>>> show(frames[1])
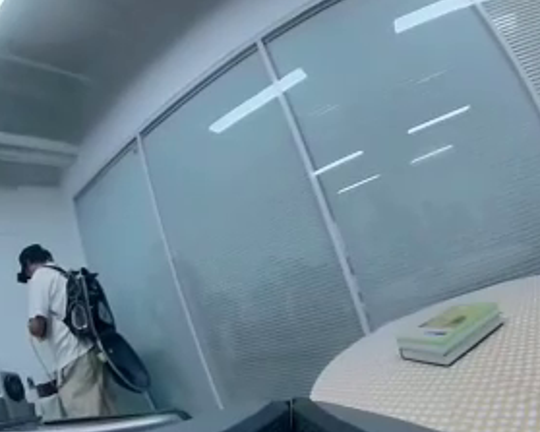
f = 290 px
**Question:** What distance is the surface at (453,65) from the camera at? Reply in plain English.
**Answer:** In this image, the depth of the surface at (453,65) is roughly 1156mm.

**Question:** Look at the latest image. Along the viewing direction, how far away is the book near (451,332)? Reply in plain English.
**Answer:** Looking through the camera, the book near (451,332) is about 551mm away.

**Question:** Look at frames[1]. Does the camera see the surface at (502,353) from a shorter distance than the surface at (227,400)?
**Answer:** yes

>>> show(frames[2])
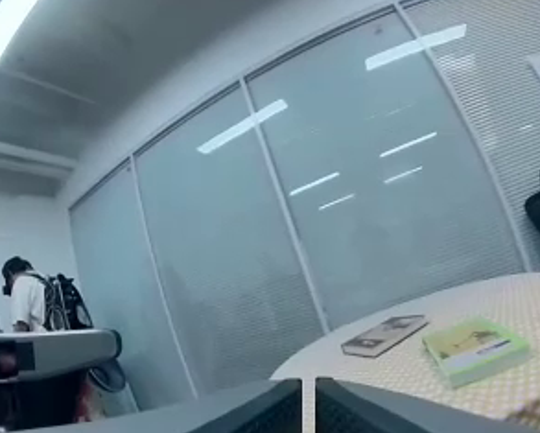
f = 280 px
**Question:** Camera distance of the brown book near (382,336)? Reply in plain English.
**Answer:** Seen from the camera, the brown book near (382,336) lies at a depth of 712mm.

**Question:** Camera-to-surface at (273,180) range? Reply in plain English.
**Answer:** The camera sees the surface at (273,180) at a depth of 1643mm.

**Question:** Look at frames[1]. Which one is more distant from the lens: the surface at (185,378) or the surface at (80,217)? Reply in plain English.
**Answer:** Of the two, the surface at (185,378) and the surface at (80,217), the farther is the surface at (80,217).

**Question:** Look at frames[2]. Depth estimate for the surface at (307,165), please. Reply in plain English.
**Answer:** Judging by eye, the surface at (307,165) is 1568mm from the camera.

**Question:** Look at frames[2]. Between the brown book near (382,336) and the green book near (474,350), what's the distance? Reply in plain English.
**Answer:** The segment joining the brown book near (382,336) and the green book near (474,350) has a length of 342mm.

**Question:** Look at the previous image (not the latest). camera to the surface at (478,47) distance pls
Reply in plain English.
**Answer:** The surface at (478,47) sits 1099mm from the camera.

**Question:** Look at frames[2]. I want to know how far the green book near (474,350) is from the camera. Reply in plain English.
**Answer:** The camera sees the green book near (474,350) at a depth of 390mm.

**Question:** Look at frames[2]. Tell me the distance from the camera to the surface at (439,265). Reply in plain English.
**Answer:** The surface at (439,265) has a depth from the camera of 1204mm.

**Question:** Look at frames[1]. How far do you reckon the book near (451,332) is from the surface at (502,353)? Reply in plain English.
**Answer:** Measured point to point, the book near (451,332) and the surface at (502,353) are 121mm apart.

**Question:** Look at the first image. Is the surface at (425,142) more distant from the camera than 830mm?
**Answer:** yes

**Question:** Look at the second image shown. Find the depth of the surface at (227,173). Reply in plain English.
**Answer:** Looking through the camera, the surface at (227,173) is about 1792mm away.

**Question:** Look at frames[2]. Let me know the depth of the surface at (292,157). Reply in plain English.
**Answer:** From the lens, the surface at (292,157) is about 1613mm away.

